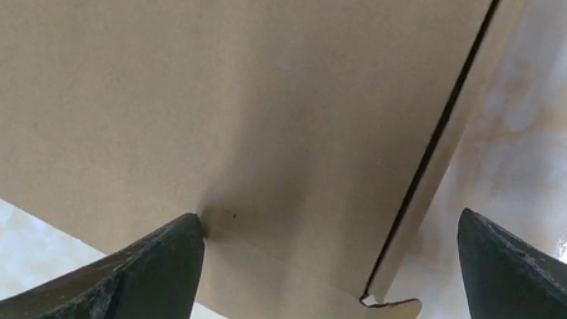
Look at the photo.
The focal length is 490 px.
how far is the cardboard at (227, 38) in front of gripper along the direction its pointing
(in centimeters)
4.0 centimeters.
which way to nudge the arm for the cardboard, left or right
Left for the cardboard.
